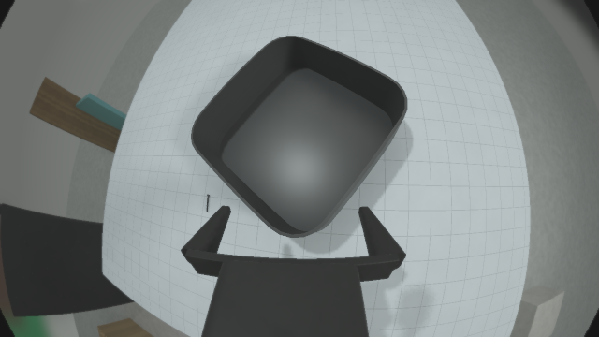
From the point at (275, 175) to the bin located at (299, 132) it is 6.9 cm.
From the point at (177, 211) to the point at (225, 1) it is 62.7 cm.
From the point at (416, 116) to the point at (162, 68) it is 61.0 cm.
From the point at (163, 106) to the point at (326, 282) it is 47.8 cm.
